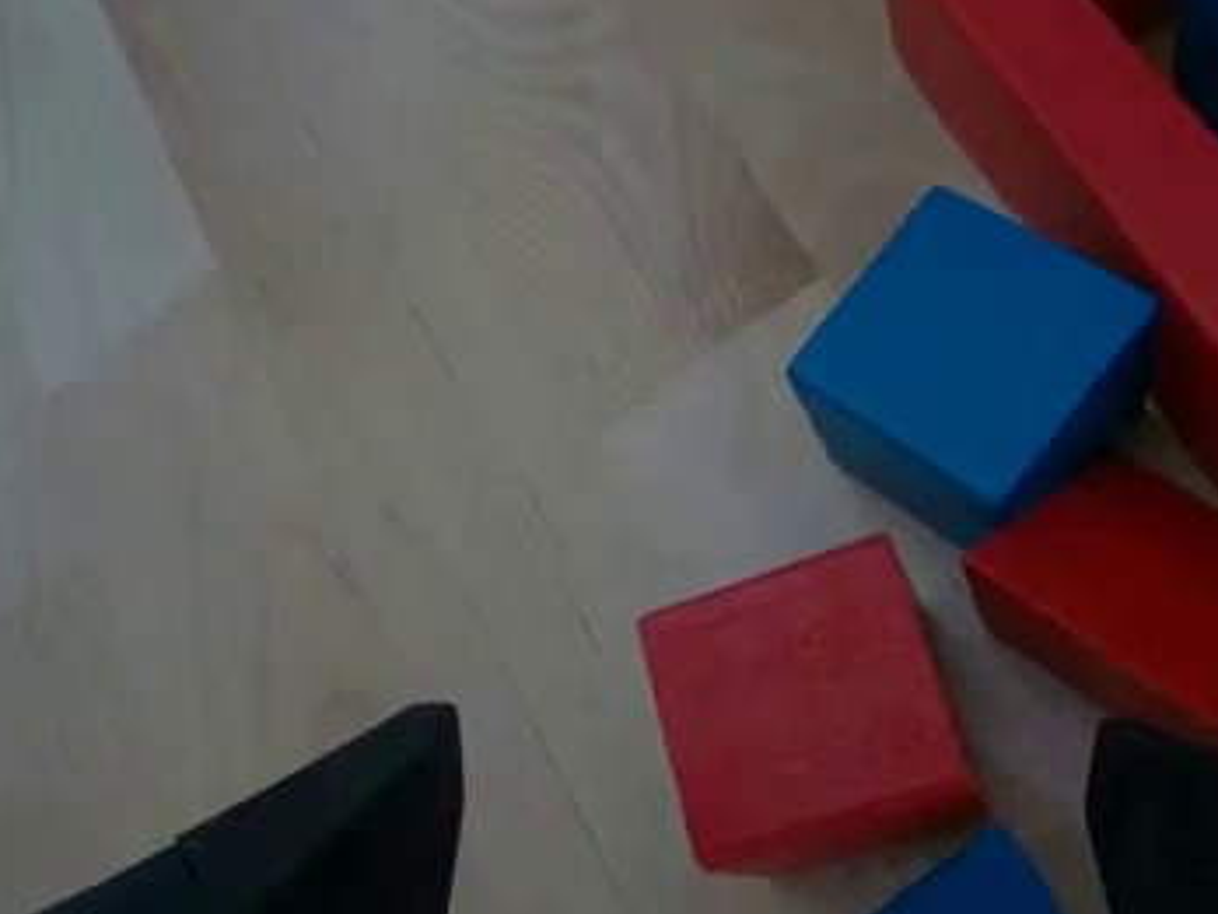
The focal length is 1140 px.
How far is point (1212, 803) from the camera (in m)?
0.08
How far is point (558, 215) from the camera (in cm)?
18.8
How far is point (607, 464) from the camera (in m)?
0.17
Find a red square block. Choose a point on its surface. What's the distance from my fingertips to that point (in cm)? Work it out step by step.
Where the fingertips would meet: pixel (777, 762), depth ≈ 10.9 cm
Red square block: pixel (806, 695), depth ≈ 12.0 cm
Forward = object depth − fingertip depth = 12.0 − 10.9 = 1.1 cm
Right of the fingertips ≈ 0.4 cm
Down from the fingertips ≈ -0.5 cm
Distance = √(forward² + right² + down²) = √(1.1² + 0.4² + (-0.5)²) = 1.3 cm
